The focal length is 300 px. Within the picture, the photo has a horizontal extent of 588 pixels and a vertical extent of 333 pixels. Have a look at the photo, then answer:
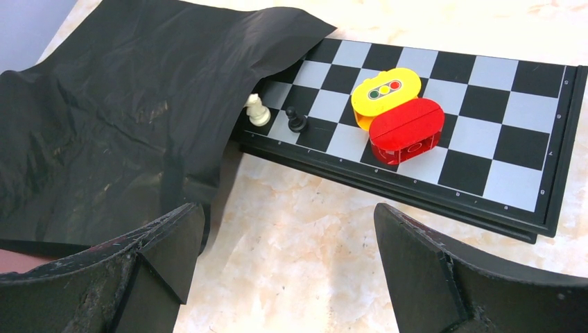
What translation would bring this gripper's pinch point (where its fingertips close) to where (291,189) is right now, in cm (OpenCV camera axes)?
(0.1, 0.4, 19.5)

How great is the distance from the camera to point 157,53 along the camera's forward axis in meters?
0.501

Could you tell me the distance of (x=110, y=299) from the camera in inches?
2.92

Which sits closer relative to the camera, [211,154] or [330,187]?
[211,154]

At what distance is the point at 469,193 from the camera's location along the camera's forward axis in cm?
25.2

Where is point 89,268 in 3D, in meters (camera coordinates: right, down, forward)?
(-0.049, 0.024, 0.070)

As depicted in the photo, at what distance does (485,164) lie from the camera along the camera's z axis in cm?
25.6

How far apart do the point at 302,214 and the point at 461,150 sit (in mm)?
167

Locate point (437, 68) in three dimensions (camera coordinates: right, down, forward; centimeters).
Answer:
(14.5, -10.2, 30.2)

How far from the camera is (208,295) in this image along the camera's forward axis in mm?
328

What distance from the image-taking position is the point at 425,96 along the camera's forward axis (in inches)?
11.59

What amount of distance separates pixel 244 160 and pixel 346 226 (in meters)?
0.152

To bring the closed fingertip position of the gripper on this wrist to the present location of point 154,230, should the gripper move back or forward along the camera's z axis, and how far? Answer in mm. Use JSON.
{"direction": "back", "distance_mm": 45}

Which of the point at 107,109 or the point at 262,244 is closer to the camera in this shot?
the point at 262,244

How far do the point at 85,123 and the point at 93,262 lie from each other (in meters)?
0.526

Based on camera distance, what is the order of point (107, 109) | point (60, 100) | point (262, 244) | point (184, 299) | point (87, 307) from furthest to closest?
point (60, 100), point (107, 109), point (262, 244), point (184, 299), point (87, 307)

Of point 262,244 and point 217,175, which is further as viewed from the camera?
point 262,244

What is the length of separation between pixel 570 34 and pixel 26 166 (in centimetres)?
76.1

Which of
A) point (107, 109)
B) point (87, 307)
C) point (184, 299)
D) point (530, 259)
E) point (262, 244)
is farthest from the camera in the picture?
point (107, 109)

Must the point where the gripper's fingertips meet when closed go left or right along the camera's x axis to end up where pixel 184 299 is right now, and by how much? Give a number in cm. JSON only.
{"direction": "left", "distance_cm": 4.2}

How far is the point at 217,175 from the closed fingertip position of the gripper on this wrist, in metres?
0.175

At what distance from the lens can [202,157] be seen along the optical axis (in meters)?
0.313

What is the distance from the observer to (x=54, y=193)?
45.9 centimetres

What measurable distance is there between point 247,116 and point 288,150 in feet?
0.235

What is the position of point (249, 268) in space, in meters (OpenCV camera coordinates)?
(-0.049, 0.108, 0.325)

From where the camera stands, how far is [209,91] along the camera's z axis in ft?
1.219

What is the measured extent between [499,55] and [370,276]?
278mm
